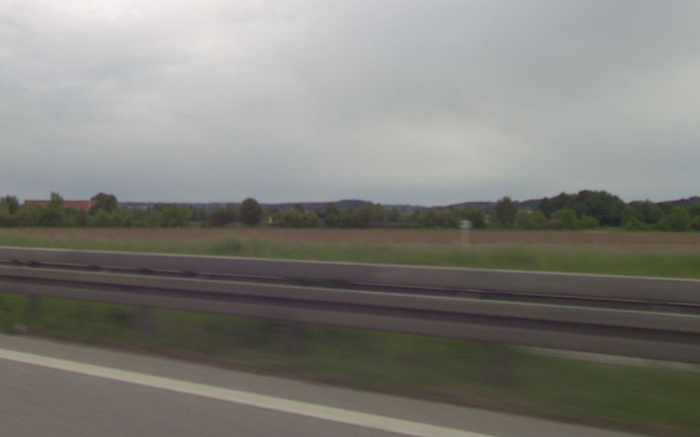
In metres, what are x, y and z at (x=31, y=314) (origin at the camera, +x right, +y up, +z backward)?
(-4.02, -1.18, -10.70)

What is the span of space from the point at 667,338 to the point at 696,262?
690 inches

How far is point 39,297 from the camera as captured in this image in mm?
9804

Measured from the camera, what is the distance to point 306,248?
28.1 metres

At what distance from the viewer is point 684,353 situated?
6.17 metres

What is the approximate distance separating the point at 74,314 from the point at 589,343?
22.9 ft

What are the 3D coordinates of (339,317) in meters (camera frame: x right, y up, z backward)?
(-0.11, -0.82, -7.64)

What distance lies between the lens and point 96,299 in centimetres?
922

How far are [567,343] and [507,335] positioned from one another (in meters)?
0.44

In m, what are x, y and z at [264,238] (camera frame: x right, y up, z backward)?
(-3.07, -0.66, -30.95)

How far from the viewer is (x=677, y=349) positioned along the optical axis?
6.20 m

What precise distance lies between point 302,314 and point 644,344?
280 cm

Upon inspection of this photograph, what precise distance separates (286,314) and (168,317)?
3.11 m

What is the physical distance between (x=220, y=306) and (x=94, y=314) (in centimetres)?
284

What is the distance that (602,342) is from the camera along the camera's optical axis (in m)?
6.41

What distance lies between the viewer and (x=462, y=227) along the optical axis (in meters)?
25.1

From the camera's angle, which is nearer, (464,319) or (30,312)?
(464,319)

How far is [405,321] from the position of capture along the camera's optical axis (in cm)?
725

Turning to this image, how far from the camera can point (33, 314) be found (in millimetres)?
11024

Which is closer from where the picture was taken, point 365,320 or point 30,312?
point 365,320
